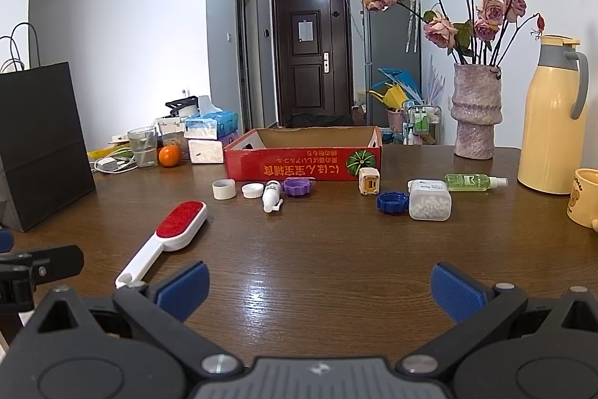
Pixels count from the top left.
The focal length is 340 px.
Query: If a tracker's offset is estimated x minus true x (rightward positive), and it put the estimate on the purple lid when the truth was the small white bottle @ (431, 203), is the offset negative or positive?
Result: negative
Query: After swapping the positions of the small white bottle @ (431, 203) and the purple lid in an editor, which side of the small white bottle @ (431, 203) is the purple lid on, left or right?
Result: right
